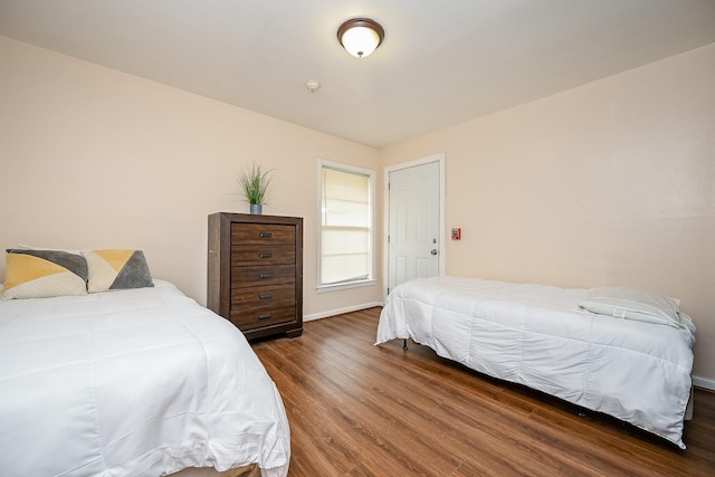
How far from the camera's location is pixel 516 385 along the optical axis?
210cm

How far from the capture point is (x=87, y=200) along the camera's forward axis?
7.62 ft

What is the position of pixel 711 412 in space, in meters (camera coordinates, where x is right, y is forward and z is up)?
(2.20, 1.76, -1.08)

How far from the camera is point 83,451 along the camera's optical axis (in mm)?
771

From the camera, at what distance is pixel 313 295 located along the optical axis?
3.71 metres

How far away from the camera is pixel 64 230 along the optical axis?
2227 millimetres

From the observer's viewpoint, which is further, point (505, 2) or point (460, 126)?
point (460, 126)

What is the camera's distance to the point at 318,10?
176 centimetres

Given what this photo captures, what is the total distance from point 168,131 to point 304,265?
201cm

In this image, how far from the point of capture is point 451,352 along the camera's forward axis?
226 centimetres

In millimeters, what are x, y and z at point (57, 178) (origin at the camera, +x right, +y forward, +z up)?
(-2347, 2215, 472)

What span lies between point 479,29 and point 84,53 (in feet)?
9.76

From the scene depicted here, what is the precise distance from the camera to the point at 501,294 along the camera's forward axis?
7.57 feet

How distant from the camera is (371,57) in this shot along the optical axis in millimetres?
2236

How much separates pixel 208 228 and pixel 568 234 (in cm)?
355

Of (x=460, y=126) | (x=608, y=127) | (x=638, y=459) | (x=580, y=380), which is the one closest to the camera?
(x=638, y=459)

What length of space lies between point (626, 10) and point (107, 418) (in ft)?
10.5

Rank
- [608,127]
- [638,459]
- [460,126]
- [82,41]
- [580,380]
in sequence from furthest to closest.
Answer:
[460,126]
[608,127]
[82,41]
[580,380]
[638,459]

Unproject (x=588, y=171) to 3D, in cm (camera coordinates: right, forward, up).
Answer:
(210, 258, 61)

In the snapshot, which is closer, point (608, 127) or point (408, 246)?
point (608, 127)

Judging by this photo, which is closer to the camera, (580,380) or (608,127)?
(580,380)

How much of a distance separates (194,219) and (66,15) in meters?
1.63

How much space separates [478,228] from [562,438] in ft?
7.25
